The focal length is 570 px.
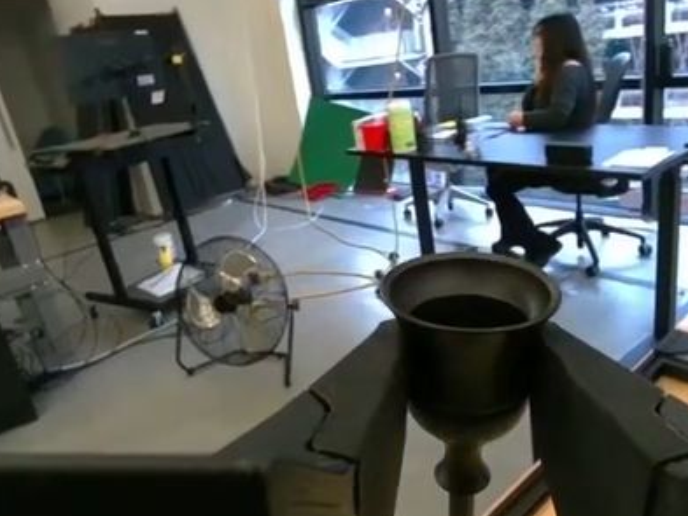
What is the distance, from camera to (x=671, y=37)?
9.908 feet

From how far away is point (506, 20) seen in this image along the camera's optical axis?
378.3 centimetres

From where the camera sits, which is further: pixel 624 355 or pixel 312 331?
pixel 312 331

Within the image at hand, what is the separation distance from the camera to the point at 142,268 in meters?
3.627

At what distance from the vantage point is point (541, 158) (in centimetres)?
203.6

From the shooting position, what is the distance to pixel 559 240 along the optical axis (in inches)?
129.91

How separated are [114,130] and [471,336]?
349.8 cm

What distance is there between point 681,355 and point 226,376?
2.106 meters

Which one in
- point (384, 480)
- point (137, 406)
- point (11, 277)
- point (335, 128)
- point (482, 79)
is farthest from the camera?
point (335, 128)

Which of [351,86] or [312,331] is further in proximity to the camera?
[351,86]

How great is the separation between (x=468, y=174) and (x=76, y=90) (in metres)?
2.679

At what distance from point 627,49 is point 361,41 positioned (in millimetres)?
2285

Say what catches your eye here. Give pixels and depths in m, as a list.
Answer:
- person [548,102]: 2.483 m
- candle stick holder [464,338]: 0.095 m

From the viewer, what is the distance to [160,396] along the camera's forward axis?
96.96 inches

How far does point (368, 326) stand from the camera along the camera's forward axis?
2.716 m

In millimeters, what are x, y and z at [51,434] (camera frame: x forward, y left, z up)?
(2323, 1109, -678)

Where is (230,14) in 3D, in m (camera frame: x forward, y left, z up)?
(4.794, 0.928, 2.022)

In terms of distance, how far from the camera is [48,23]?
4.625 m
